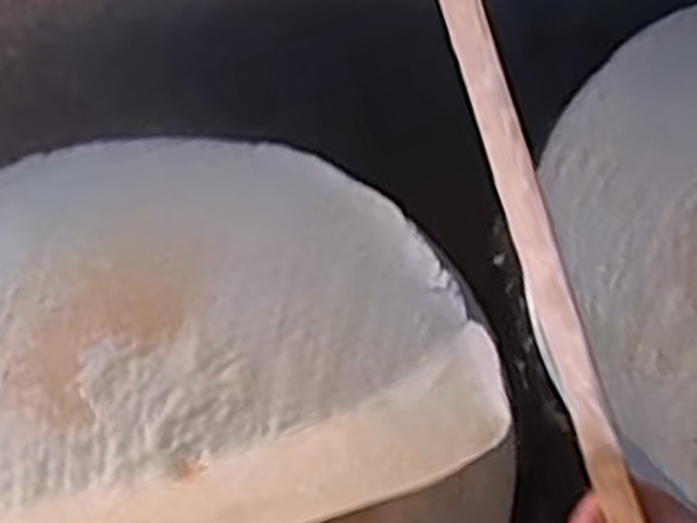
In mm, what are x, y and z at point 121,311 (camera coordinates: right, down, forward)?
(-114, 27, 579)

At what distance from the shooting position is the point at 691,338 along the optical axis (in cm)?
53.0

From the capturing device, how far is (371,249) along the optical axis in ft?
1.916

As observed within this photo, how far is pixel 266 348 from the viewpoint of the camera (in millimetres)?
556

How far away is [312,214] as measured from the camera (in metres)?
0.600

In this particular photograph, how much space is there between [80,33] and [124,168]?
0.180 meters

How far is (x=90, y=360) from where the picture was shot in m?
0.563

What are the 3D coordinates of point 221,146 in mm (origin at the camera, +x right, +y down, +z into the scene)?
(-69, -64, 637)

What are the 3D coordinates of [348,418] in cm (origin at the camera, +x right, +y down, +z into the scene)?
(0.1, 7.7, 52.5)

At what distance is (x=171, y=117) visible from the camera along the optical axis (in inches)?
33.06

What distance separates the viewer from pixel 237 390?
1.788 feet

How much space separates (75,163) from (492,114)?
1.027ft

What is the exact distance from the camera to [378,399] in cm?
53.5

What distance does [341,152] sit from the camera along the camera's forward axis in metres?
0.841
